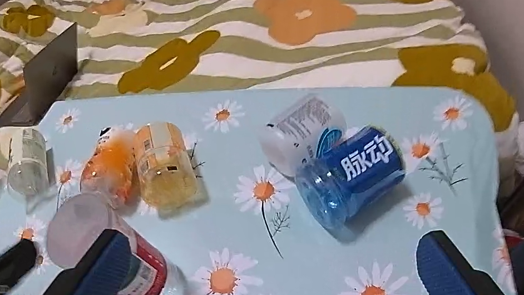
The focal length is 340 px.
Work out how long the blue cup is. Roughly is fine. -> approx. 4 inches
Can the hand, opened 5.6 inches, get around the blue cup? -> yes
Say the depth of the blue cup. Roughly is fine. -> approx. 11 inches
